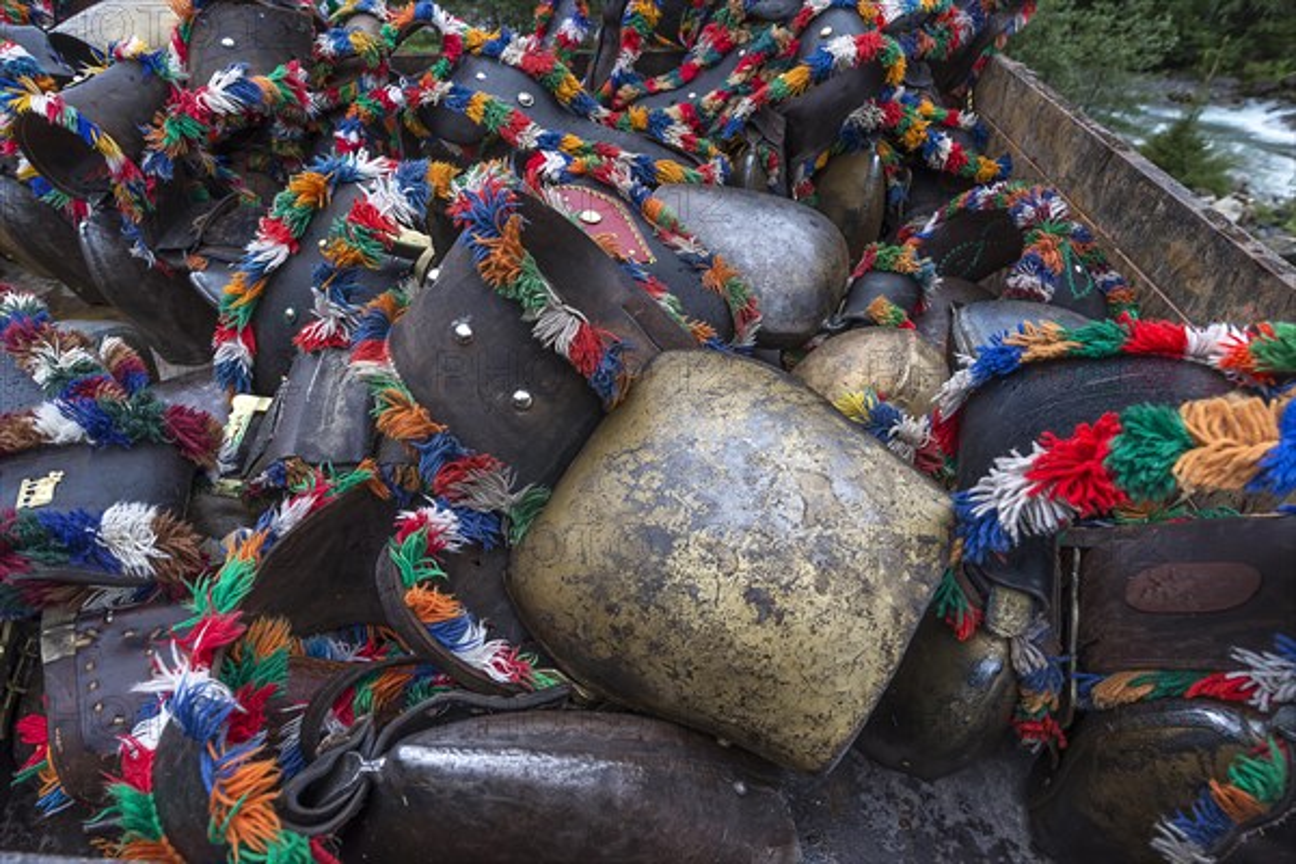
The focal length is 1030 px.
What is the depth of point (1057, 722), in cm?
88.9
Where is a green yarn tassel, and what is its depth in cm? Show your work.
Position in the image: (1148, 452)
Opposite edges: (1137, 500), (1158, 407)
Size in the image = √((1158 - 1137)² + (500 - 407)²) = 95 px
Real size ≈ 6.6 cm
Distance from the camera = focal length · real size / size in the image = 1030 · 6.6 / 95 = 71.6 cm
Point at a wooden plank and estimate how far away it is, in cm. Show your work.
Position in the image: (1135, 208)
Opposite edges: (979, 83), (1292, 318)
Size in the image = √((1292 - 979)² + (318 - 83)²) = 391 px
Real size ≈ 57.1 cm
Distance from the camera = focal length · real size / size in the image = 1030 · 57.1 / 391 = 150.4 cm
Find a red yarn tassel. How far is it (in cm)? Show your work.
Position in the image: (1078, 467)
Opposite edges: (1063, 500), (1107, 413)
Size in the image = √((1107 - 1063)² + (500 - 413)²) = 97 px
Real size ≈ 7.1 cm
Distance from the camera = focal length · real size / size in the image = 1030 · 7.1 / 97 = 75.4 cm
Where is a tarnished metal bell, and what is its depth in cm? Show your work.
Position in the image: (735, 560)
Opposite edges: (554, 491), (916, 625)
Size in the image = √((916 - 554)² + (625 - 491)²) = 386 px
Real size ≈ 30.0 cm
Distance from the camera = focal length · real size / size in the image = 1030 · 30.0 / 386 = 80.1 cm
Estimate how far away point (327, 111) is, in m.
1.519
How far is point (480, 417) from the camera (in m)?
0.854
